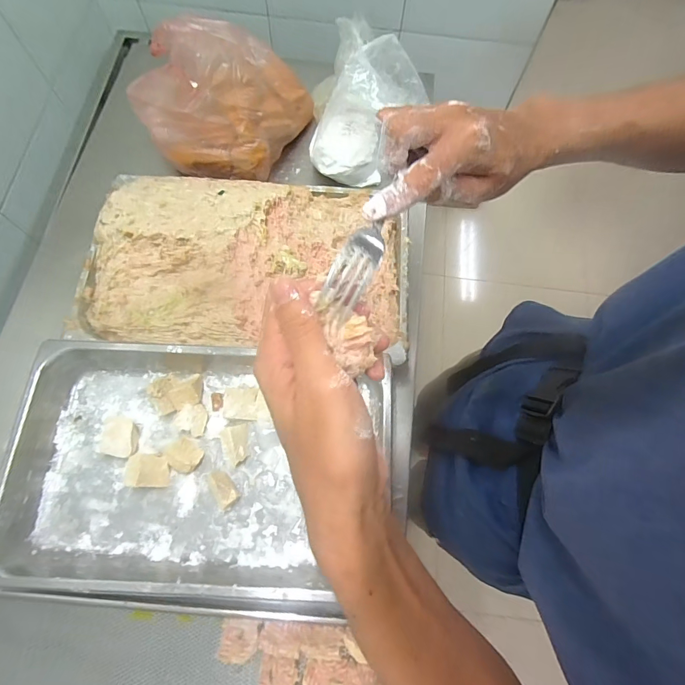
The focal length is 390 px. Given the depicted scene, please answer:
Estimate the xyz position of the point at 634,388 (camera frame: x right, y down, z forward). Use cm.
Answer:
(19.6, 3.1, 26.3)

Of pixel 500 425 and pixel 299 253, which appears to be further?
pixel 299 253

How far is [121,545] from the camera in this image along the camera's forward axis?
548 mm

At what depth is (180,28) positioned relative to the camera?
701 millimetres

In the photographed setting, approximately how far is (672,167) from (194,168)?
733 millimetres

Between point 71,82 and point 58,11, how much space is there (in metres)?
0.225

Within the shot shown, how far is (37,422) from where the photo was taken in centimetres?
60.7

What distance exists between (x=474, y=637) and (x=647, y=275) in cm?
30.6

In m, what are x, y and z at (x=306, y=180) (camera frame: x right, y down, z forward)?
(-0.073, -0.332, 0.808)

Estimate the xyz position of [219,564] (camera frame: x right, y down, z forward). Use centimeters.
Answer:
(-16.7, 30.2, 53.6)

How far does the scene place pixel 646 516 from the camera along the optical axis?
0.689 feet

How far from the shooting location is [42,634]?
51.6 centimetres

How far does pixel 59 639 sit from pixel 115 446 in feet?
0.808

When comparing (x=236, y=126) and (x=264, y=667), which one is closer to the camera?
(x=264, y=667)

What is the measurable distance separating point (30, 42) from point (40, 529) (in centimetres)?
175.9

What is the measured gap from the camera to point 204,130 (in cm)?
72.9

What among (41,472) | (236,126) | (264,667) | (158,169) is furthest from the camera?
(158,169)

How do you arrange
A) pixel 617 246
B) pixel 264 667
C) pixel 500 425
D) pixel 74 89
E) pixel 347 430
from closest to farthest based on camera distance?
pixel 347 430, pixel 500 425, pixel 264 667, pixel 74 89, pixel 617 246

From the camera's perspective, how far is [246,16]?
4.427 feet

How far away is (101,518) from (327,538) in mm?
523

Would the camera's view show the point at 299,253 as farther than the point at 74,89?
No

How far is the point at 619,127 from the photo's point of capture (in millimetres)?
317

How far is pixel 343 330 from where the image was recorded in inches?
9.20
